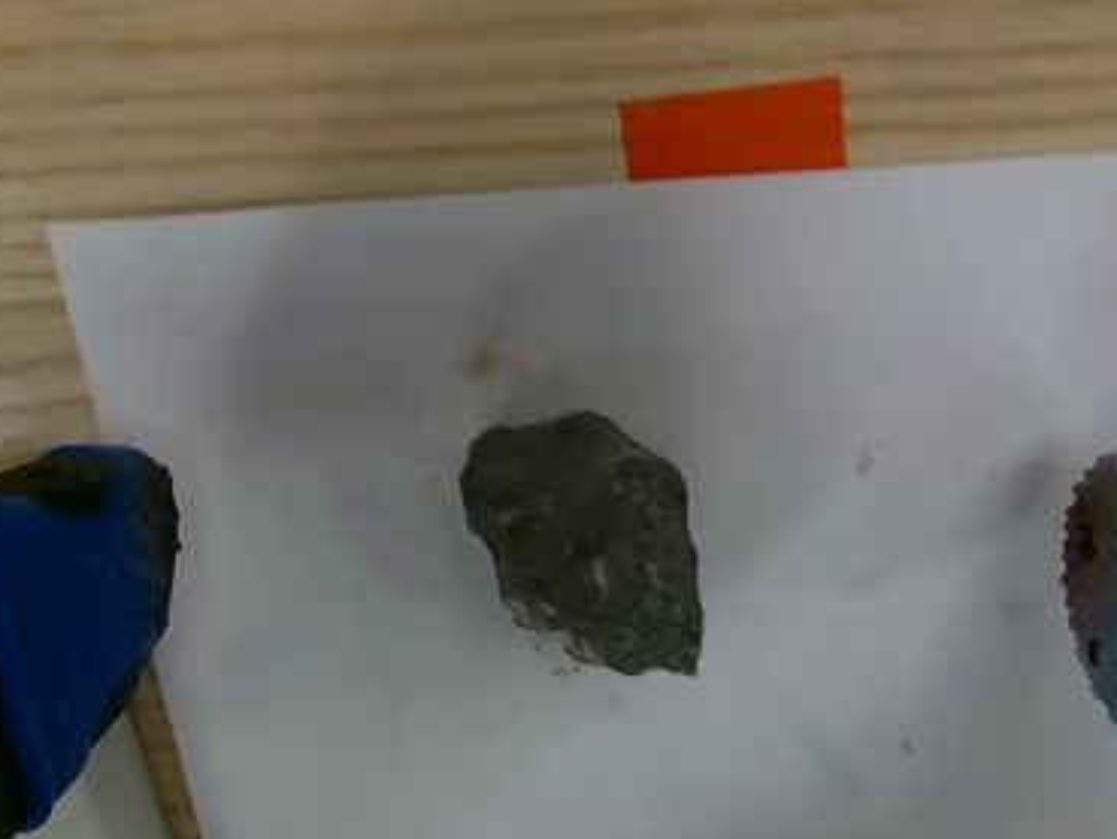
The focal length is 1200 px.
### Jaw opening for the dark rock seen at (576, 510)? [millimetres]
18 millimeters.

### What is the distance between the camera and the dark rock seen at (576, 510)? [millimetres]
112 millimeters.

